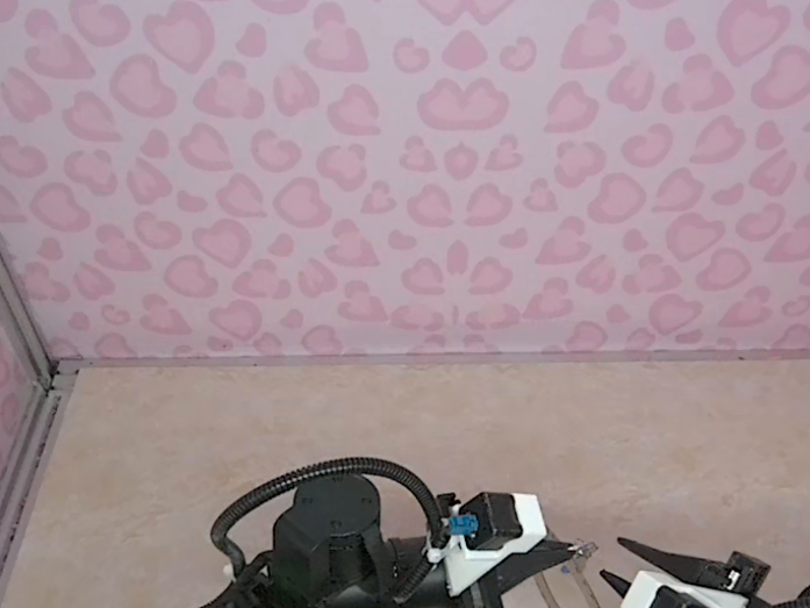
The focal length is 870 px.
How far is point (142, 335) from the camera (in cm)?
123.4
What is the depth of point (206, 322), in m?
1.220
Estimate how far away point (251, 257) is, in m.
1.139
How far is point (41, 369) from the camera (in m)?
1.243
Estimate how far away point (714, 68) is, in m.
0.954
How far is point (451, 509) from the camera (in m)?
0.640
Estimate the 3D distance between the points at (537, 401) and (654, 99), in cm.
40.6
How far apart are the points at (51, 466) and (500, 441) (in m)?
0.588
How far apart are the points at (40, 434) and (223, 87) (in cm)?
53.7
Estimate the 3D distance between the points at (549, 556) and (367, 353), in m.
0.679
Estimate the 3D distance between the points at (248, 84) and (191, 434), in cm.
45.1
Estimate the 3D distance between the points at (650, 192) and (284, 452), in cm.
56.6
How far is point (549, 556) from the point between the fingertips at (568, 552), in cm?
2.8
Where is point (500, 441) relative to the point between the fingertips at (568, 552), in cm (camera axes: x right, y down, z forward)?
-0.4, -8.2, 48.4
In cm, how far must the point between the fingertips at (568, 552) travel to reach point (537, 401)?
54.5
